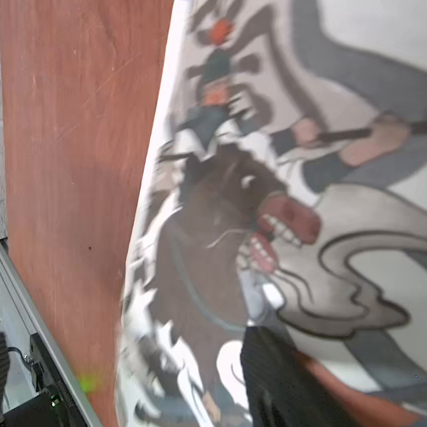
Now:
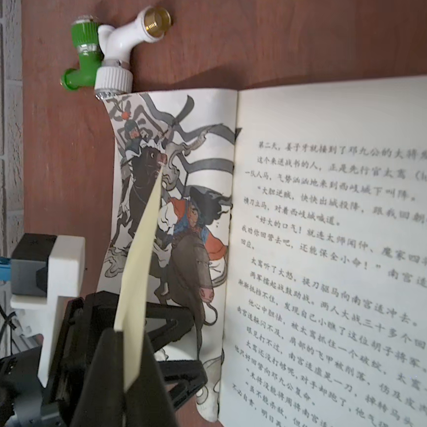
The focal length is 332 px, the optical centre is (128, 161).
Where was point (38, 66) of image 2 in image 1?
out of view
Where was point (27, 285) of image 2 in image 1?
moved
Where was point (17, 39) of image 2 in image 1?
out of view
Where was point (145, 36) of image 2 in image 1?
out of view
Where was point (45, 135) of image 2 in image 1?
[30, 26]
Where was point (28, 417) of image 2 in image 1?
out of view
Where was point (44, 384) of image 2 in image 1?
out of view
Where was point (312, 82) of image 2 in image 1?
out of view
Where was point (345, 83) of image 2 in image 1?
out of view
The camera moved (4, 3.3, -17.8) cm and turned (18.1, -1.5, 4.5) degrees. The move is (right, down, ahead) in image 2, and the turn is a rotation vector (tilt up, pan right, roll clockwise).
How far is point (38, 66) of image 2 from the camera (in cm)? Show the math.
Match in image 1: out of view, so can't triangulate
Depth: about 58.2 cm
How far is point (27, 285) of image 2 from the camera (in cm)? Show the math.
Match in image 1: it moved, so can't triangulate
Depth: about 22.3 cm
